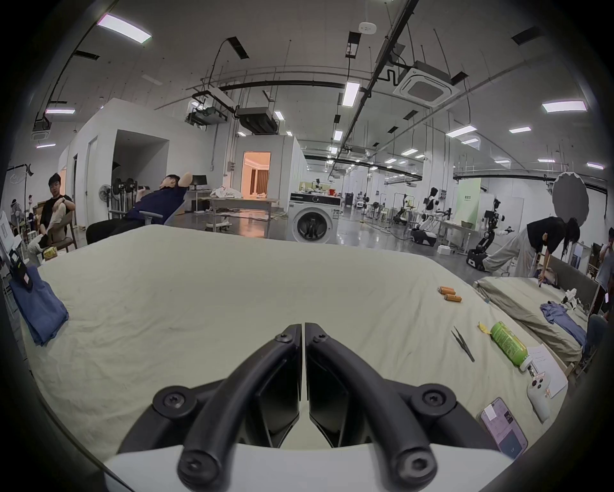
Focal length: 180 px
I'd like the distance from the camera to the surface at (424, 206). Answer in meters. Leave out the unit.
Answer:
4.37
I'd like the distance from the camera to the surface at (178, 231). Answer in meters. Leave out the unit.
Answer:
0.98
I'd like the distance from the camera to the surface at (439, 137). Answer in meters. Leave out the unit.
Answer:
4.95
I'd like the distance from the camera to the surface at (370, 217). Answer in meters. Leave out the unit.
Answer:
7.35
I'd like the distance from the camera to the surface at (442, 379). Answer in meters. Leave out the unit.
Answer:
0.22
